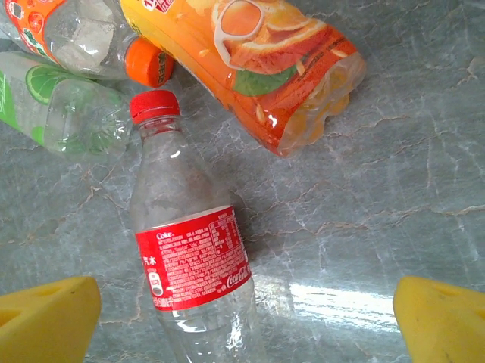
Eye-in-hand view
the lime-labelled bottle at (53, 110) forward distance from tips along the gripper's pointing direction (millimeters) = 126
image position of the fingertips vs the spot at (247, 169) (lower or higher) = lower
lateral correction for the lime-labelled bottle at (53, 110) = left
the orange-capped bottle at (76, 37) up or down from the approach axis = up
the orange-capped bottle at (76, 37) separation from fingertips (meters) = 0.198
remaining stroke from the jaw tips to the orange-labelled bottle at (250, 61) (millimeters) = 68
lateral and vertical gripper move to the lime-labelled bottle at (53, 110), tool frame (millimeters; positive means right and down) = (-128, -29)
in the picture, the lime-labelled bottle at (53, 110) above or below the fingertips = above
